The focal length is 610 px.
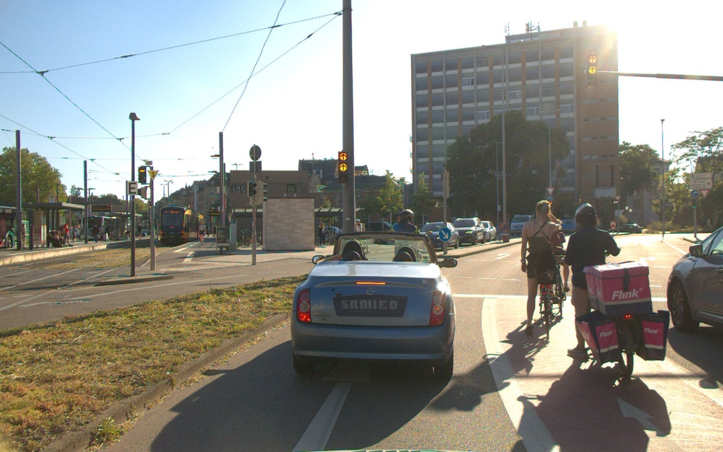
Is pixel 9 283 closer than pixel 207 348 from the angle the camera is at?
No

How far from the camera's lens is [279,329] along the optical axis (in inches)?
351

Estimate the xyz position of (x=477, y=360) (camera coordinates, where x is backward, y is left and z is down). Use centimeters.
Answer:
(-695, -131, 145)

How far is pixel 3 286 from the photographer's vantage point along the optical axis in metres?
17.4

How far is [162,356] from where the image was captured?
643 centimetres

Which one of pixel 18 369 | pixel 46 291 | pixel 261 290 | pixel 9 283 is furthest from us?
pixel 9 283

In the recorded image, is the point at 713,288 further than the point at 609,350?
Yes

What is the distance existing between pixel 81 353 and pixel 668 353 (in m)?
6.71

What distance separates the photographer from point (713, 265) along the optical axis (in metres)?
8.13

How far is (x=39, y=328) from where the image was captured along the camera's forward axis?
849cm

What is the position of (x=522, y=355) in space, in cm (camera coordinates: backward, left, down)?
(-733, -192, 148)

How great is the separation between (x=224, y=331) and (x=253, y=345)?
0.54 meters

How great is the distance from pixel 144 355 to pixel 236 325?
198cm

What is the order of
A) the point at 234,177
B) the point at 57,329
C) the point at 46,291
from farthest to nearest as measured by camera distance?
the point at 234,177, the point at 46,291, the point at 57,329

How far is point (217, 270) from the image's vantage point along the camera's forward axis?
70.4ft

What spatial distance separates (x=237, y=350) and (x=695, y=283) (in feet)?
20.7

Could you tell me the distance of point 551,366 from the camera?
6799 millimetres

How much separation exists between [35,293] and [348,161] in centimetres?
836

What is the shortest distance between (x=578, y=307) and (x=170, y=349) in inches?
184

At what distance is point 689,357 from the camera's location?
7.22m

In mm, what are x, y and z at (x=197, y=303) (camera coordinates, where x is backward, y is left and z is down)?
(-10476, 2787, 1250)

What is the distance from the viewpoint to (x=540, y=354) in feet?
23.7

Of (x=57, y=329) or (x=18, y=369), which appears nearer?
(x=18, y=369)
